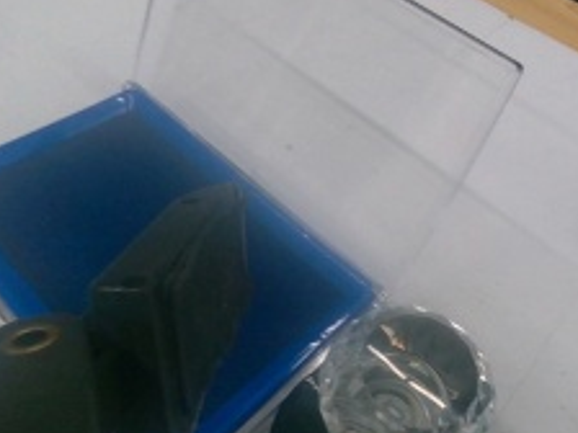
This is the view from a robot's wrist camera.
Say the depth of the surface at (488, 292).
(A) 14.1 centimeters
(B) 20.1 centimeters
B
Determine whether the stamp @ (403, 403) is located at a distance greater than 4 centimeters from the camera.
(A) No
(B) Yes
B
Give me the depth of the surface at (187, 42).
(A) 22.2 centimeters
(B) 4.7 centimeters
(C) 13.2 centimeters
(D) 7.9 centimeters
A
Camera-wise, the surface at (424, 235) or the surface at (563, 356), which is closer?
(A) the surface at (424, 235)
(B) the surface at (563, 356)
B
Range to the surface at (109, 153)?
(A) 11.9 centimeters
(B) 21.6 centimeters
B
